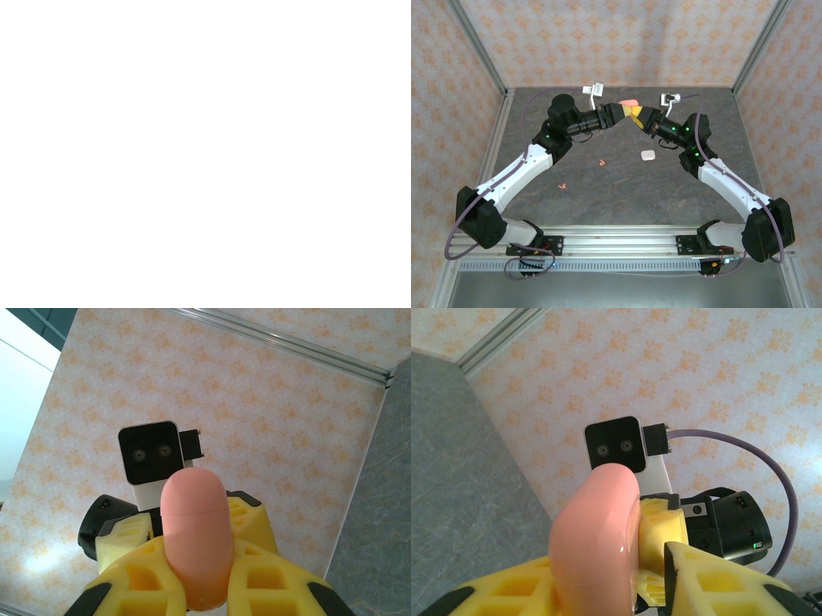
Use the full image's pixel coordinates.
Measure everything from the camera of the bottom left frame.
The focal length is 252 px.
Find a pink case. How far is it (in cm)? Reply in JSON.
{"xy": [195, 532], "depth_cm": 7.0}
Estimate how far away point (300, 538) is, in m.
0.738
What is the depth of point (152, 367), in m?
0.758
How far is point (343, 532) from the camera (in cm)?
64.2
